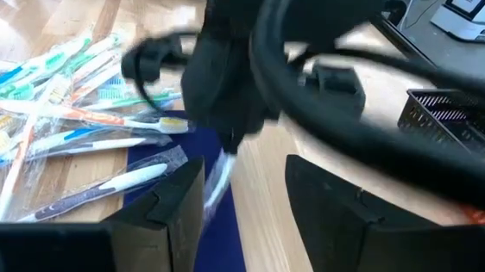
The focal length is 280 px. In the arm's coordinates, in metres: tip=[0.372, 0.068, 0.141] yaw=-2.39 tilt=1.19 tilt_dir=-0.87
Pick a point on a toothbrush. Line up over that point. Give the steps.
Toothbrush: at (135, 177)
Spot straight below the gripper: below the picture
Offset right in the picture ≈ -0.068 m
Offset up in the picture ≈ 0.080 m
Picture right, in the arm's axes = (cos(yaw), sin(yaw)) = (cos(-2.39), sin(-2.39)) = (-0.731, -0.683)
Picture up, in the arm's axes = (-sin(yaw), cos(yaw)) = (0.683, -0.731)
Move = offset right × picture right + offset up × picture up = -0.068 × (-0.731, -0.683) + 0.080 × (0.683, -0.731) = (0.104, -0.012) m
Target = tip + move = (0.372, 0.068) + (0.104, -0.012) = (0.476, 0.056) m
Length of the move = √(0.104² + (-0.012)²) = 0.105 m
Already lined up (within 0.02 m)? 0.105 ≥ 0.02, so no
